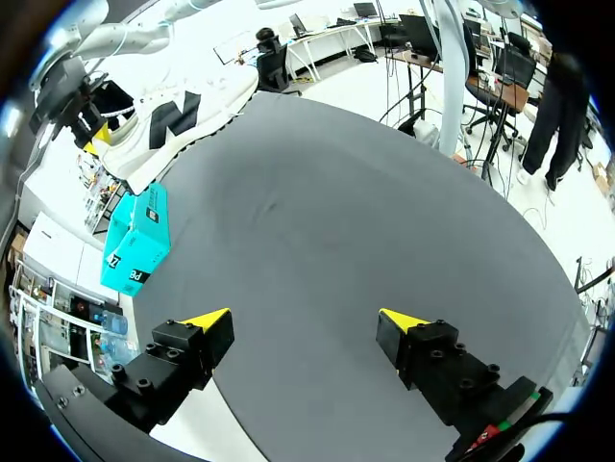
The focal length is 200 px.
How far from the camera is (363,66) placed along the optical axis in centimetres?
230.8

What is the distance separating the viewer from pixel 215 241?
46.1cm

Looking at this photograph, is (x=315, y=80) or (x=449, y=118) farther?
(x=315, y=80)

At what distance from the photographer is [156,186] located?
2.164 ft

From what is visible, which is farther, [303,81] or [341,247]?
[303,81]

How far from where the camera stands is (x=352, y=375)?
0.242 m

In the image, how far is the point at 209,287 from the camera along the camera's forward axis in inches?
15.98

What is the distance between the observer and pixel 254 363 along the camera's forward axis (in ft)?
0.977

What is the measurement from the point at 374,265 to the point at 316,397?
0.233 meters

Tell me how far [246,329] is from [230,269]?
136 mm

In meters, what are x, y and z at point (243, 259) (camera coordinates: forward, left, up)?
(0.404, 0.128, -0.048)

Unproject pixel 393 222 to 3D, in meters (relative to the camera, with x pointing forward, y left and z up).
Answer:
(0.326, -0.151, 0.023)

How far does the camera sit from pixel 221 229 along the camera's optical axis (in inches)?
18.52

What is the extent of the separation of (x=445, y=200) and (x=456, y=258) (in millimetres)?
111

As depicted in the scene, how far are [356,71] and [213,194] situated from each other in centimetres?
311.0

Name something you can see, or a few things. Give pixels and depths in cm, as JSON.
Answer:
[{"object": "shoe", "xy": [178, 120], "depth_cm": 20.8}, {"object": "teal shoebox", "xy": [137, 241], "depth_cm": 43.2}]

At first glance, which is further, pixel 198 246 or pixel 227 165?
pixel 227 165

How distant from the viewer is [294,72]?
2700 mm
